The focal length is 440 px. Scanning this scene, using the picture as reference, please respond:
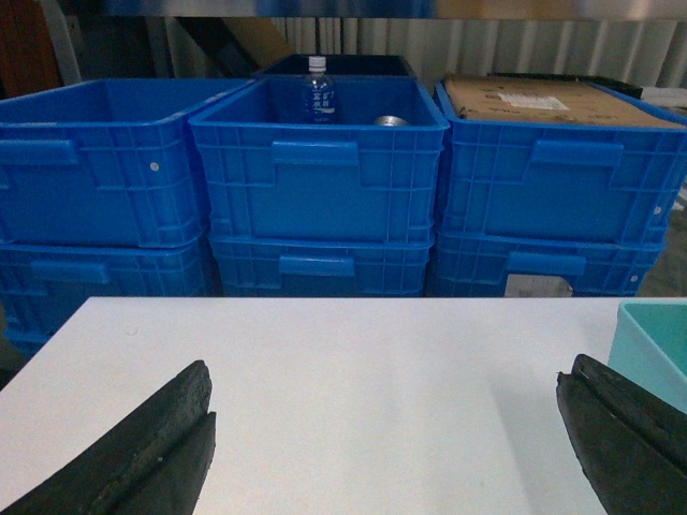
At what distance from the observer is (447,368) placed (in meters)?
0.461

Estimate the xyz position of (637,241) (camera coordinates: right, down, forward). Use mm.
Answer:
(394, -37, 597)

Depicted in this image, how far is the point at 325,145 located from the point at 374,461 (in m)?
0.345

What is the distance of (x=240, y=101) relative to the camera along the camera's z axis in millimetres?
682

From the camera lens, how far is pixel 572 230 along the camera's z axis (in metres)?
0.600

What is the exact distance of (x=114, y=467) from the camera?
66 mm

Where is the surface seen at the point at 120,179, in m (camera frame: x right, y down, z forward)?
(-0.278, -0.107, 0.519)

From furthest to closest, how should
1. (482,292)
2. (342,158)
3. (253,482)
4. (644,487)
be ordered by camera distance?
(482,292) → (342,158) → (253,482) → (644,487)

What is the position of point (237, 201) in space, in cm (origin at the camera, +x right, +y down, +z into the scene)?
(-15.1, -8.9, 57.1)

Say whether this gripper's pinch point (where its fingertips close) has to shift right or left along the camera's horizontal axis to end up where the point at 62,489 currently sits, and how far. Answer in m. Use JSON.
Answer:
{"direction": "left", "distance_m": 0.050}

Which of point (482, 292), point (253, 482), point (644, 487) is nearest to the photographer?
point (644, 487)

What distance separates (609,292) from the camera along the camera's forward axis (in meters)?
0.637

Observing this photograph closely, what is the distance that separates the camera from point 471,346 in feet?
1.616

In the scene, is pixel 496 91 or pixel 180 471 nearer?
pixel 180 471

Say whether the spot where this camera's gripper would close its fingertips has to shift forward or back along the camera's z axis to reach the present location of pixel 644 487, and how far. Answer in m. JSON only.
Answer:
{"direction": "back", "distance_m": 0.021}

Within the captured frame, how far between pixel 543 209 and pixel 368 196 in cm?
24.2

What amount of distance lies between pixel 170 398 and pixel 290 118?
2.900 feet

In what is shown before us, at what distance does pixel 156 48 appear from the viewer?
1090 millimetres

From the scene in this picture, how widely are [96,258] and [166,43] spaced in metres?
0.782

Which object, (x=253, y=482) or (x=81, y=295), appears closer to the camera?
(x=253, y=482)

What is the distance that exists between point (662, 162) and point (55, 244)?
0.792 m

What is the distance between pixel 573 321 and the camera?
0.532 metres

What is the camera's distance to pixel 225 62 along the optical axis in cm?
127.1

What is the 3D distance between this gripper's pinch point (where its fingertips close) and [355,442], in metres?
0.308

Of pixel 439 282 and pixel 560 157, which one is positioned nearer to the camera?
pixel 560 157

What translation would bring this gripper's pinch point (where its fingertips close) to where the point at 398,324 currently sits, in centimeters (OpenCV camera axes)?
(4.7, 4.5, 42.4)

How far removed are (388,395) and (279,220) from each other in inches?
10.98
